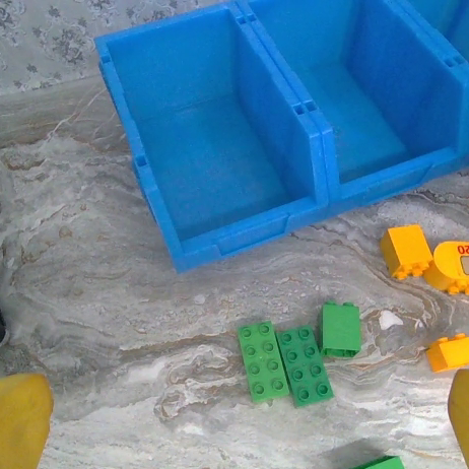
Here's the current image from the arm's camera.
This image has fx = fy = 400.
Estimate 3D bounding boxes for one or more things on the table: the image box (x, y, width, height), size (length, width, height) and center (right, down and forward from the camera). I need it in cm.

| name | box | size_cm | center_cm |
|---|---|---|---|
| green toy brick | [321, 303, 40, 55] | [4.3, 3.2, 3.2] | [9.1, 8.7, 34.9] |
| yellow toy brick | [380, 224, 52, 55] | [4.4, 3.7, 3.2] | [16.3, 2.1, 38.1] |
| blue plastic bin | [96, 4, 233, 267] | [23.9, 15.2, 11.4] | [-2.4, -9.7, 40.8] |

